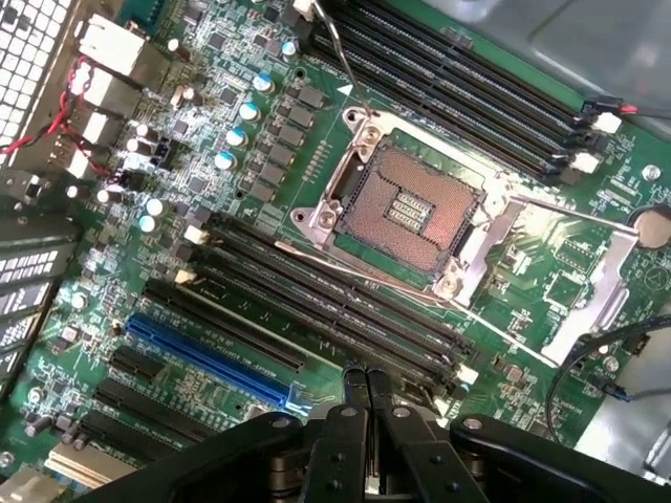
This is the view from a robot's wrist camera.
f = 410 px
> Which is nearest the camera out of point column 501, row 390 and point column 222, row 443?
point column 222, row 443
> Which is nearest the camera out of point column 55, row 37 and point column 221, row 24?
point column 55, row 37
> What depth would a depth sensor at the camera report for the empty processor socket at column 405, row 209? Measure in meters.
0.208
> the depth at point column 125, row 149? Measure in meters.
0.206
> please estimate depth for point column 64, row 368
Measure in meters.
0.220
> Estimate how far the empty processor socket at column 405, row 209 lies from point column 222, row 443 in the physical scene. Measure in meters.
0.147
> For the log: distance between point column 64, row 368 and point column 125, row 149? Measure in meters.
0.122
